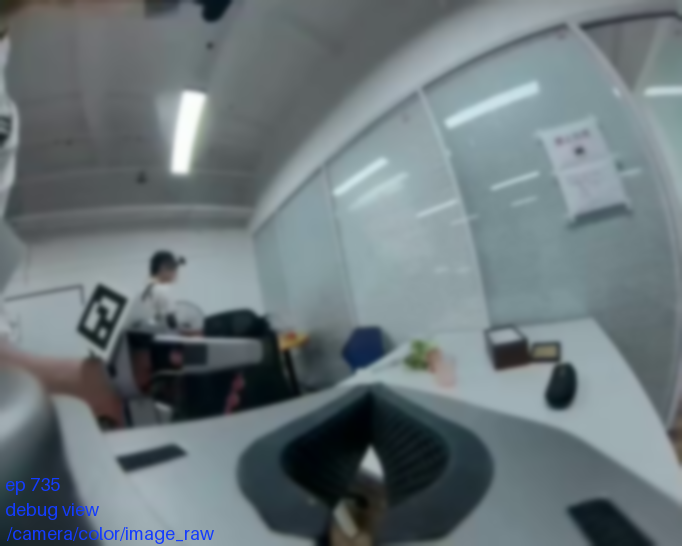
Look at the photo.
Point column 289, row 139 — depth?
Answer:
around 2.40 metres
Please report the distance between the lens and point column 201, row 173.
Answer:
around 2.72 metres
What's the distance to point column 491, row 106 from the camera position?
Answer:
around 0.83 metres
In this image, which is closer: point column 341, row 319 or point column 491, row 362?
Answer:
point column 491, row 362
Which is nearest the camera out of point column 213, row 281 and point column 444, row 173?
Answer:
point column 444, row 173
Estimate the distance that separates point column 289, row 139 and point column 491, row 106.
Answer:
around 2.27 metres
